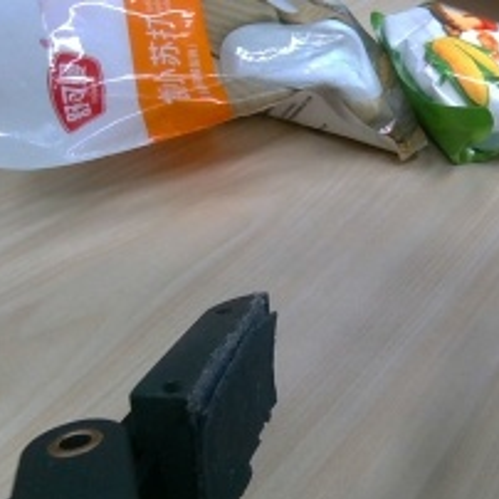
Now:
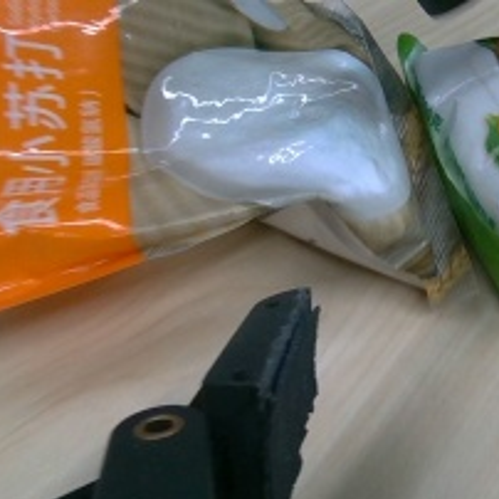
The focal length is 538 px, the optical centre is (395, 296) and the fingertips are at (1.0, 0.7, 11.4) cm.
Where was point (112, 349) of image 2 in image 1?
[215, 183]
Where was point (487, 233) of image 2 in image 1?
[428, 104]
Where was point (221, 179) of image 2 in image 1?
[270, 80]
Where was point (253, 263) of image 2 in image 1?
[289, 144]
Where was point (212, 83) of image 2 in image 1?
[258, 40]
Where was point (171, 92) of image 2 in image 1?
[235, 45]
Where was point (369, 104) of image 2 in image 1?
[353, 45]
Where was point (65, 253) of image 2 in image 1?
[195, 116]
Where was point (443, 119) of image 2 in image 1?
[400, 53]
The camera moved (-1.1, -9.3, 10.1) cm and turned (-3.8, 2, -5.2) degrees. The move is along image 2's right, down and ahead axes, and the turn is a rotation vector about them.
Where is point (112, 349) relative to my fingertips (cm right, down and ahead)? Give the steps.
Same point in image 1: (215, 183)
Lens distortion: small
Corrected for the turn = (215, 183) rotated by (3.8, -2, 5.2) degrees = (204, 126)
Disparity in y = 126 - 349 = -223 px
Pixels from centre = 126 - 296 = -170 px
Depth = (focal length · move down - pixels from centre · move ahead) / disparity = (538 · (-9.3) - (-170) · 10.1) / (-223) = (-5003.4 - (-1717)) / (-223) = -3286.4 / (-223) = 14.7 cm
Right of the camera = (x - centre x) · depth / focal length = (112 - 395) · 14.7 / 538 = -7.7 cm
Down from the camera = (y - centre y) · depth / focal length = (349 - 296) · 14.7 / 538 = 1.4 cm
Offset = (right, down, depth) - fingertips = (-7.7, 1.4, 14.7) - (1.0, 0.7, 11.4) = (-8.7, 0.7, 3.3) cm
Between the fingers? no
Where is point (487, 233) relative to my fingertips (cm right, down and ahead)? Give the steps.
Same point in image 1: (428, 104)
Lens distortion: small
Corrected for the turn = (428, 104) rotated by (3.8, -2, 5.2) degrees = (429, 66)
Disparity in y = 66 - 233 = -167 px
Pixels from centre = 66 - 296 = -230 px
Depth = (focal length · move down - pixels from centre · move ahead) / disparity = (538 · (-9.3) - (-230) · 10.1) / (-167) = (-5003.4 - (-2323)) / (-167) = -2680.4 / (-167) = 16.1 cm
Right of the camera = (x - centre x) · depth / focal length = (487 - 395) · 16.1 / 538 = 2.8 cm
Down from the camera = (y - centre y) · depth / focal length = (233 - 296) · 16.1 / 538 = -1.9 cm
Offset = (right, down, depth) - fingertips = (2.8, -1.9, 16.1) - (1.0, 0.7, 11.4) = (1.8, -2.6, 4.7) cm
Between the fingers? no
